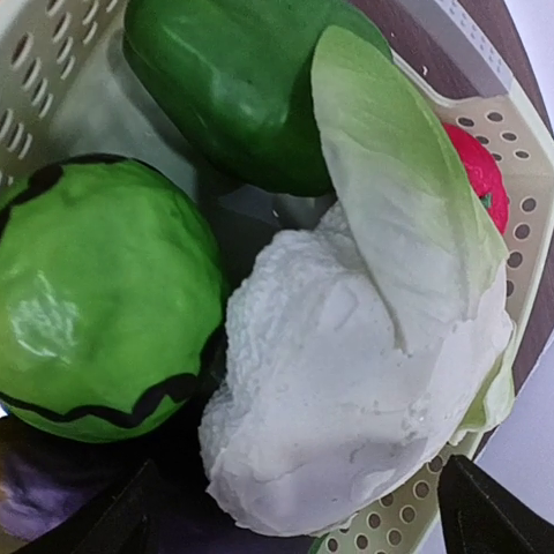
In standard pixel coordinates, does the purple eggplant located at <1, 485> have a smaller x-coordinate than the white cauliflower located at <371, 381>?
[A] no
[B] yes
[B]
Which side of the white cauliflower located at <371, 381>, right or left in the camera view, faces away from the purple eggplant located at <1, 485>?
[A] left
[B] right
[B]
